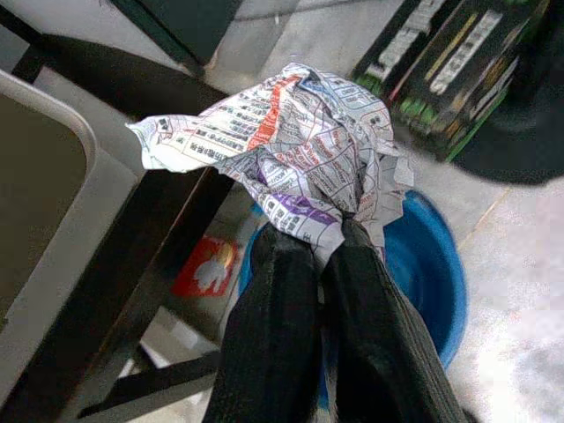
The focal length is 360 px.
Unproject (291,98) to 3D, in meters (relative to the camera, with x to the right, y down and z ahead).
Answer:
(0.003, -0.035, 0.114)

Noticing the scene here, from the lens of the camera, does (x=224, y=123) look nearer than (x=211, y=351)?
Yes

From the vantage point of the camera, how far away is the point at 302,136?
10.7 centimetres

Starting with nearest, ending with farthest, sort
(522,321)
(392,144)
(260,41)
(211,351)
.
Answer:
(392,144)
(522,321)
(211,351)
(260,41)

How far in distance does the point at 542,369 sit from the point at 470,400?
0.112 metres

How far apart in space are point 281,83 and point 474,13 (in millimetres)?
499

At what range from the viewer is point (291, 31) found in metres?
0.798

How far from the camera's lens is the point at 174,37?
2.622 feet

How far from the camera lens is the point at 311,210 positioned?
0.083m

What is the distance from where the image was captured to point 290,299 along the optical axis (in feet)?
0.205

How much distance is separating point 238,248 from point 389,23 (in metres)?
0.485

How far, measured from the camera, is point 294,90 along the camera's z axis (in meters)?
0.116

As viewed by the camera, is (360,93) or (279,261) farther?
(360,93)

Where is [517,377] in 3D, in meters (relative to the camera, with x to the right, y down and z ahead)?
(0.352, 0.254, 0.533)

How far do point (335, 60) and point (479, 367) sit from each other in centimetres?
61.0

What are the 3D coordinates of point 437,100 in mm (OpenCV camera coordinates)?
(210, -145, 481)

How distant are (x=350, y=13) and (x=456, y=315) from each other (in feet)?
2.065

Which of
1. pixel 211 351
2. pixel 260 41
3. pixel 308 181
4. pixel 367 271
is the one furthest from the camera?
pixel 260 41

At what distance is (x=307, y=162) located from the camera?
0.102m

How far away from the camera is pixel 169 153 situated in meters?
0.099

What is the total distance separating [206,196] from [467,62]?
396 millimetres

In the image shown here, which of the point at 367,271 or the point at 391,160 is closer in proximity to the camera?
the point at 367,271

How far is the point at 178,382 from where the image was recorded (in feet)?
1.645
